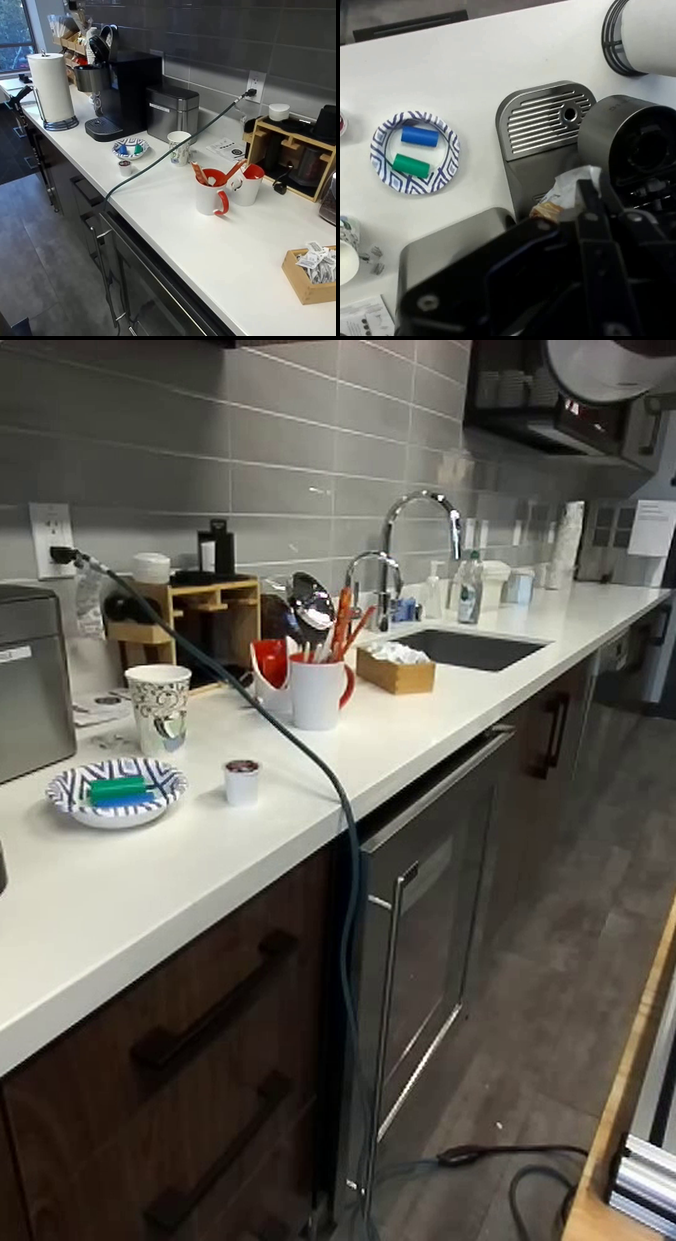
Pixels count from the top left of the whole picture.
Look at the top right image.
<question>Is it the grey packet seen at column 569, row 185 or the metal box seen at column 452, row 248 that's farther from the camera?</question>
<answer>The metal box.</answer>
<question>Is it the surface at column 497, row 239 or the patterned bowl seen at column 413, row 151 that's closer to the camera?</question>
<answer>The surface at column 497, row 239.</answer>
<question>Looking at this photo, is the surface at column 672, row 217 or the surface at column 399, row 216 farther from where the picture was taken?</question>
<answer>The surface at column 399, row 216.</answer>
